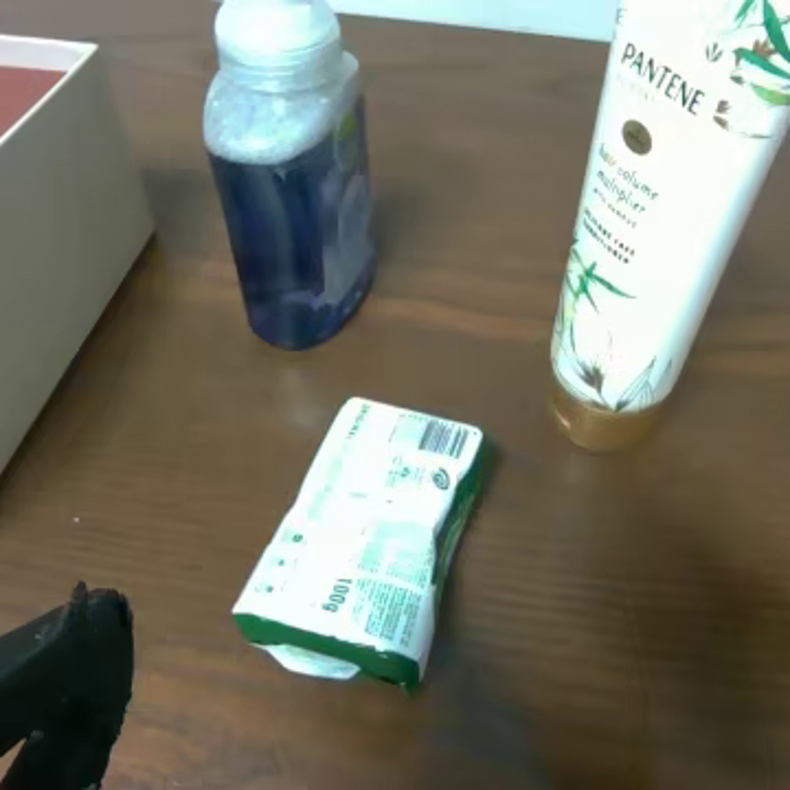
Is pulling the green-white packet @ (339, 600) to the right in the photo a way to move it away from the white Pantene tube?
[1] no
[2] yes
Answer: 1
From the viewpoint of someone standing in front of the camera but facing toward the lens, on which side, right or left, does the green-white packet @ (339, 600) sit relative to the white Pantene tube?
[1] right
[2] left
Answer: 1
Once the picture is rotated 180 degrees, which would have the larger top-origin y pixel value, the white Pantene tube or the green-white packet @ (339, 600)?
[1] the green-white packet
[2] the white Pantene tube
Answer: 2
